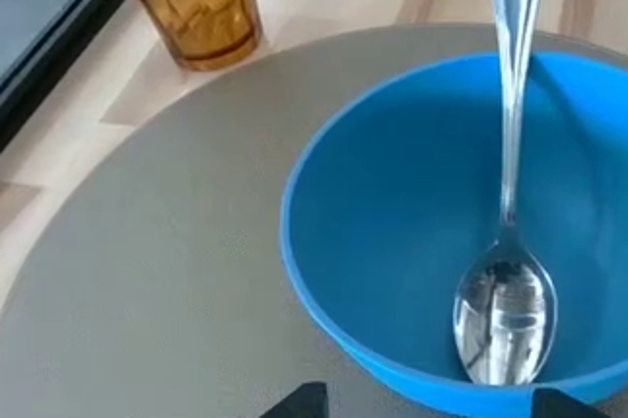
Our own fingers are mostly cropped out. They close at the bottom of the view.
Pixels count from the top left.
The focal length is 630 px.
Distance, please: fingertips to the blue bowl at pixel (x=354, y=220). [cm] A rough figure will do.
Approximately 15 cm.
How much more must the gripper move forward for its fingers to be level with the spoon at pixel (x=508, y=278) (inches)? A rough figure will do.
Approximately 5 in.
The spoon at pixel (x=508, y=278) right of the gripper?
Yes
